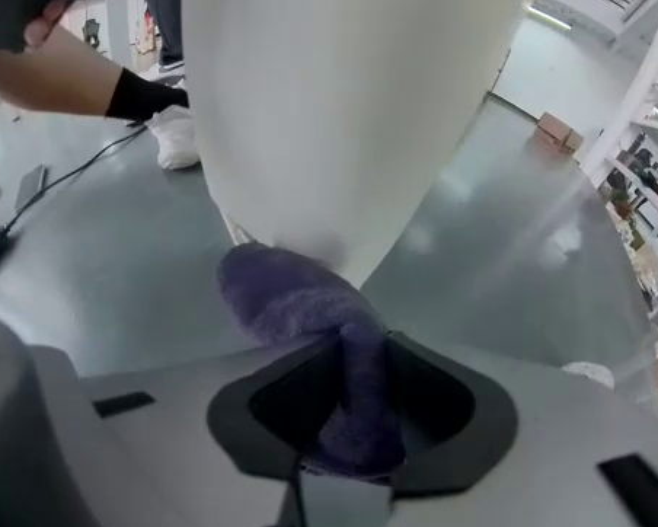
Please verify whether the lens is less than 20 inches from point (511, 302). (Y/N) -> Y
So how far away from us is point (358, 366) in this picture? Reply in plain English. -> Around 4.2 inches.
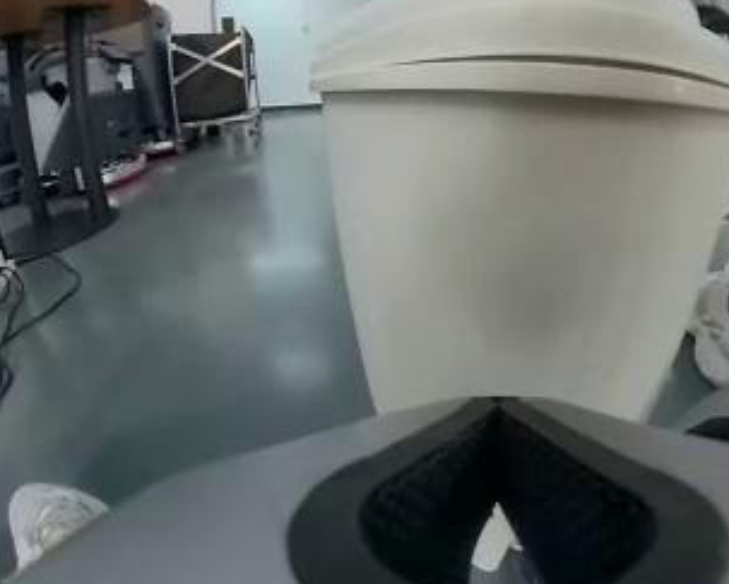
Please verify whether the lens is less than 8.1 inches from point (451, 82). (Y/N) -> Y
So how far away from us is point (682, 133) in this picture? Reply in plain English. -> Around 3.0 inches.
